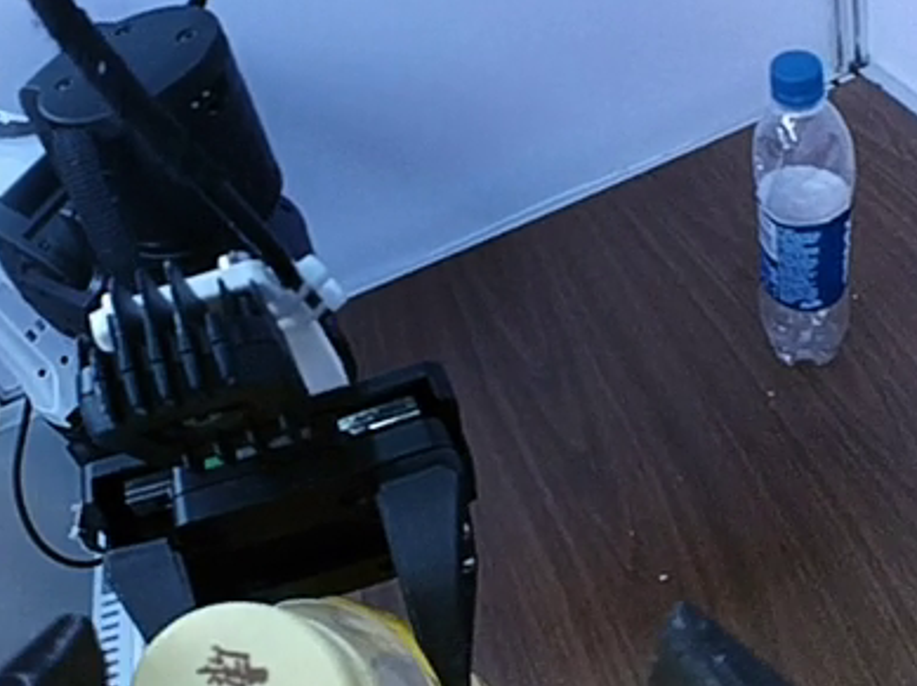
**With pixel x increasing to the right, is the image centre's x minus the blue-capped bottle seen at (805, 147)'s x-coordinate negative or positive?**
negative

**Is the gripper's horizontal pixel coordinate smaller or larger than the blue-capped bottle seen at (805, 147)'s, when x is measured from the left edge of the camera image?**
smaller

